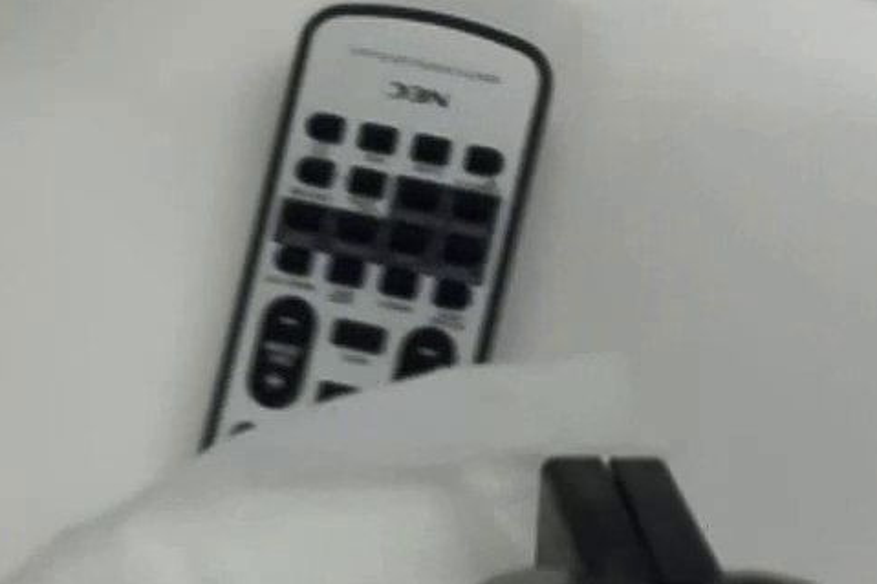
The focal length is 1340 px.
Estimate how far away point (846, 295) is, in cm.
27.4
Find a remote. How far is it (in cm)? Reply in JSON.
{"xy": [400, 169], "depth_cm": 25.9}
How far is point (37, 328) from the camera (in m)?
0.284
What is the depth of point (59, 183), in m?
0.284
